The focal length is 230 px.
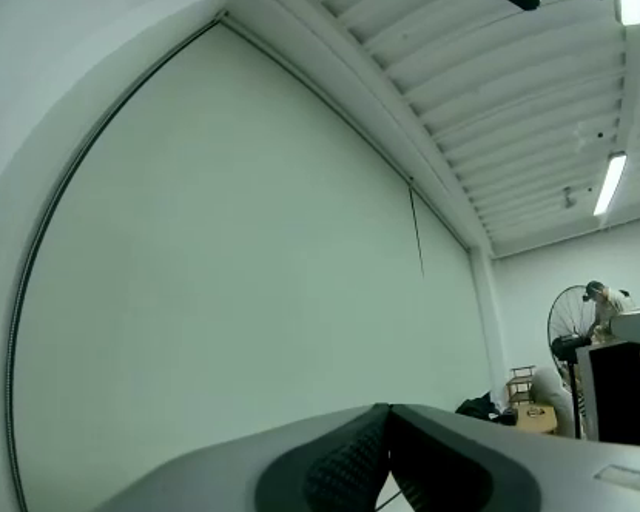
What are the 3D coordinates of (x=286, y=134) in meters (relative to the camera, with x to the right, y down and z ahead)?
(-0.160, -0.519, 0.993)

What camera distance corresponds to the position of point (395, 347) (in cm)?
101.0

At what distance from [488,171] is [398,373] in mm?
2243

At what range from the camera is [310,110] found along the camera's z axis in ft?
3.898

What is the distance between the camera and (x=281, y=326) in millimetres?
686

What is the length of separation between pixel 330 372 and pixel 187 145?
2.783ft

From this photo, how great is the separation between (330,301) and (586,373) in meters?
0.912

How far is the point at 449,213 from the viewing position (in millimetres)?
2218

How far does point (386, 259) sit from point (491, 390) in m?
2.437

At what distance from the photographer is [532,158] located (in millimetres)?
1658

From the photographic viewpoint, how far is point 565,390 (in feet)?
3.970

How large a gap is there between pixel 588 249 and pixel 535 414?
3.039 m

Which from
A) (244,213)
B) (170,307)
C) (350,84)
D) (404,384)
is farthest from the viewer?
(350,84)

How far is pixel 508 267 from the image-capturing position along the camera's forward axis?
10.015ft

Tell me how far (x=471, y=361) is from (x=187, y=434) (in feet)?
7.217

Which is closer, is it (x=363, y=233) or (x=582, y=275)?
(x=363, y=233)

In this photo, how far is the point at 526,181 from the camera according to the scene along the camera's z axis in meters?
1.921

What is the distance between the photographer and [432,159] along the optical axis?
1790mm

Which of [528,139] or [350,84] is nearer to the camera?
[350,84]

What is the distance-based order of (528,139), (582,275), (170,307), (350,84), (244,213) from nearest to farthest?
(170,307)
(244,213)
(350,84)
(528,139)
(582,275)

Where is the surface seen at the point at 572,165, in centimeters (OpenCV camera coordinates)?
(256.5, -113.6, 152.5)

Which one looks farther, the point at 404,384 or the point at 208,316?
the point at 404,384

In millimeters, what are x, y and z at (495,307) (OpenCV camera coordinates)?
(2233, 617, 2366)
